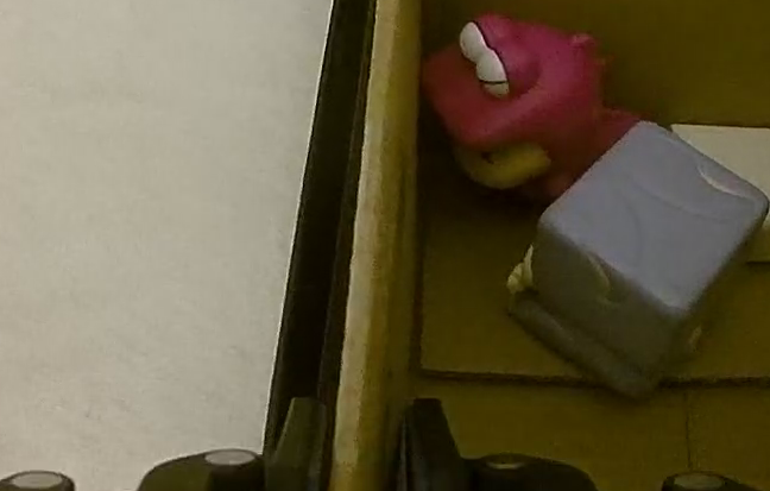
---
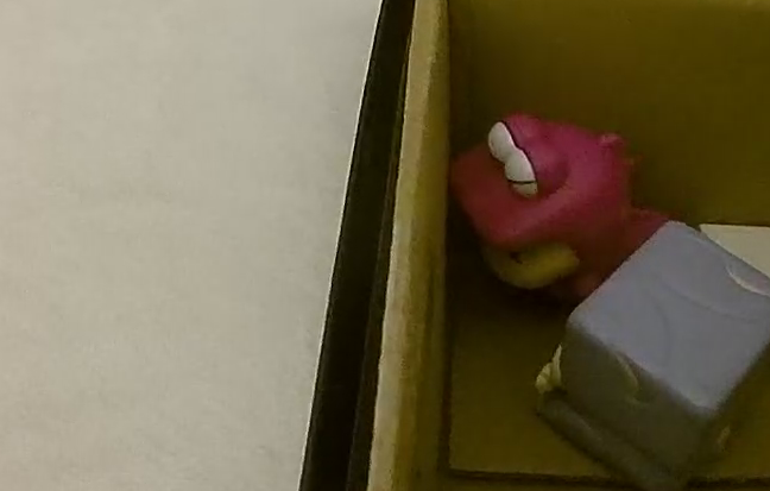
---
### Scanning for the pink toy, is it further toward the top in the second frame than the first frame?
no

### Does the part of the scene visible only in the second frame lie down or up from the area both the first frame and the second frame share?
up

